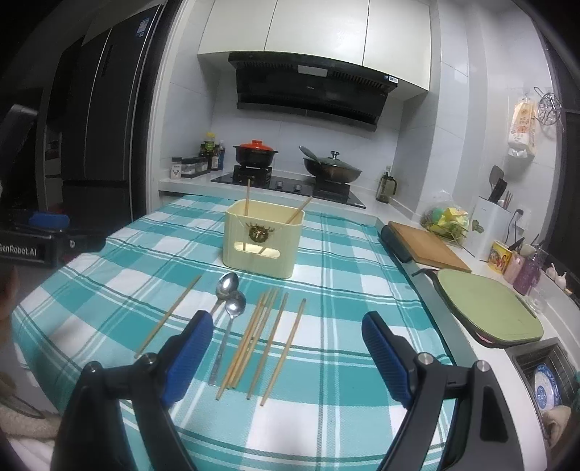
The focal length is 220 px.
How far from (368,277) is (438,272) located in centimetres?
18.3

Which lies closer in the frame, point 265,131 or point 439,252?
point 439,252

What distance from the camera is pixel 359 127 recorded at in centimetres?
122.3

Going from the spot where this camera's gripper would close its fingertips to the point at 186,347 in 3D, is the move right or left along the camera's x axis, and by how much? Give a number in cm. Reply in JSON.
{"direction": "left", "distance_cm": 4.3}

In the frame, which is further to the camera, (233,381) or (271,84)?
(271,84)

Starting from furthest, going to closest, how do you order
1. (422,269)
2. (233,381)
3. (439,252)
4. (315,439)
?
(439,252) > (422,269) > (233,381) > (315,439)

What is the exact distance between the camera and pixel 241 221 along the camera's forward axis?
429 millimetres

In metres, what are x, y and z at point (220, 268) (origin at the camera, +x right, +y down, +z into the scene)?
(-0.141, 0.038, 0.467)

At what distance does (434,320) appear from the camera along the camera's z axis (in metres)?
0.394

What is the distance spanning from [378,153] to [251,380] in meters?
1.462

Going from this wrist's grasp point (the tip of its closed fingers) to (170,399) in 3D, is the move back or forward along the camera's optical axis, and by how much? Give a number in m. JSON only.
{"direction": "back", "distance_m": 0.070}

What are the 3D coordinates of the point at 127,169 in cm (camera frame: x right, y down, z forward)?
(-77.9, -40.2, 83.9)

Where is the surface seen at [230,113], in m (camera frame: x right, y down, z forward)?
(-0.372, -0.919, 1.258)

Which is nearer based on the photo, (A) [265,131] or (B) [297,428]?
(B) [297,428]

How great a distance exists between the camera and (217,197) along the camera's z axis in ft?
3.025

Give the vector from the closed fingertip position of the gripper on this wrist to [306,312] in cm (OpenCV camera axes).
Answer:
(3.5, 7.5, 26.0)

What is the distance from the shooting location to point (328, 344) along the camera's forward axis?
1.071 feet

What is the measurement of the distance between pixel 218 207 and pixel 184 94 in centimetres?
70.3

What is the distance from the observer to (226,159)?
55.19 inches

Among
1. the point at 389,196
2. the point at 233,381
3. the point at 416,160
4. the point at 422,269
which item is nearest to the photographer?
the point at 233,381

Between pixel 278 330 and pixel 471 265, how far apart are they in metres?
0.731

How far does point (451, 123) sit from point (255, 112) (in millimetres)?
1169

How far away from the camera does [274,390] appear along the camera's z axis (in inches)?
9.49

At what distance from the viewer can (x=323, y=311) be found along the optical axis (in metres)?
0.401

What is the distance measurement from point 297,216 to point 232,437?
450mm

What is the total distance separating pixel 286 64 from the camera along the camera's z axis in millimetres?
849

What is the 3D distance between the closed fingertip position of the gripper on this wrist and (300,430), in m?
0.180
